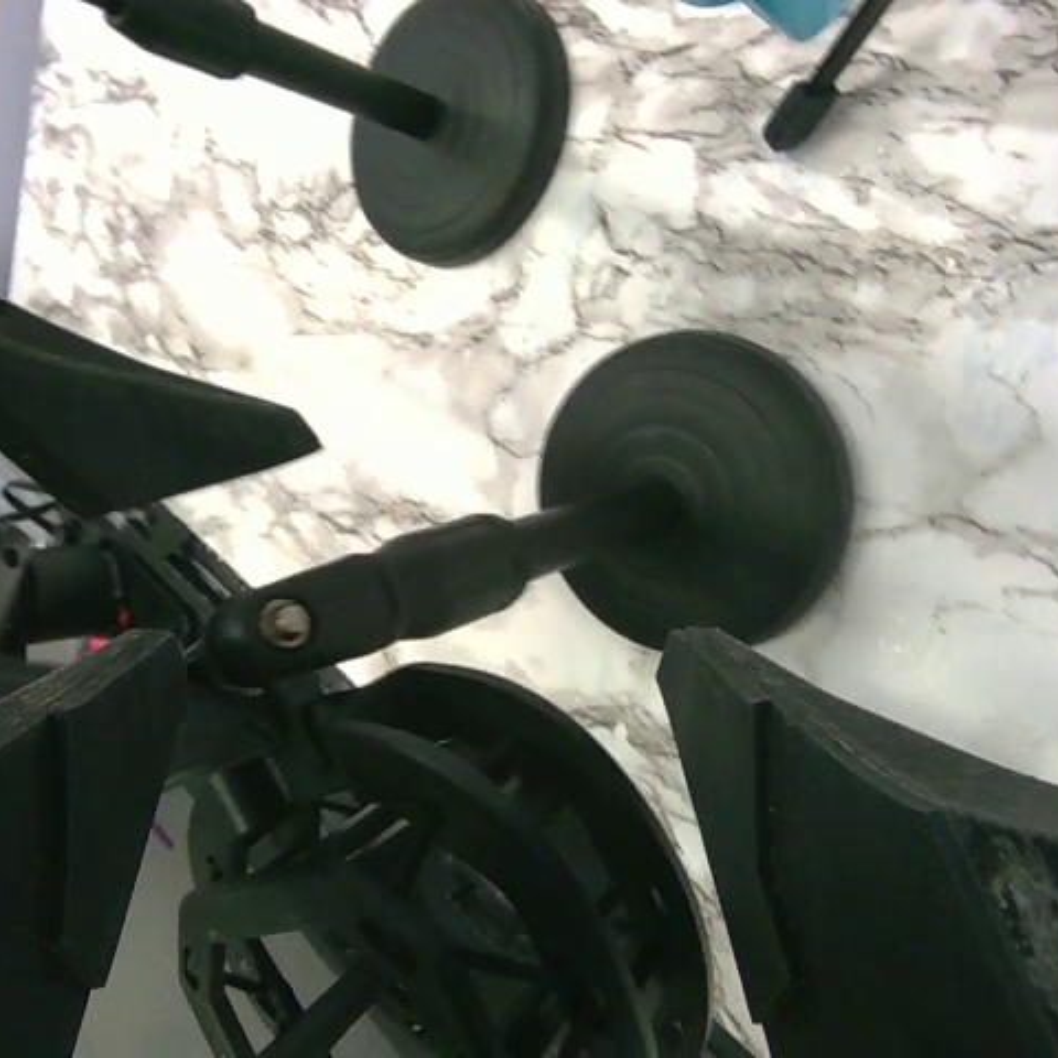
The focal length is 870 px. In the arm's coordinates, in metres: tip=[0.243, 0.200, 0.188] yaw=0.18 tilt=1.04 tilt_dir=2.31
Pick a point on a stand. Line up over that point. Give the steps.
Stand: at (459, 109)
Spot straight below the gripper: (791, 573)
Error right in the picture ≈ -0.127 m
Error up in the picture ≈ 0.177 m
Picture right, in the arm's axes = (cos(yaw), sin(yaw)) = (cos(0.18), sin(0.18)) = (0.984, 0.179)
Picture up, in the arm's axes = (-sin(yaw), cos(yaw)) = (-0.179, 0.984)
Move = error right × picture right + error up × picture up = -0.127 × (0.984, 0.179) + 0.177 × (-0.179, 0.984) = (-0.157, 0.151) m
Goal = tip + move = (0.243, 0.200) + (-0.157, 0.151) = (0.086, 0.351) m
Length of the move = √((-0.157)² + 0.151²) = 0.218 m
Lined up before the move (within 0.02 m)? 0.218 ≥ 0.02, so no
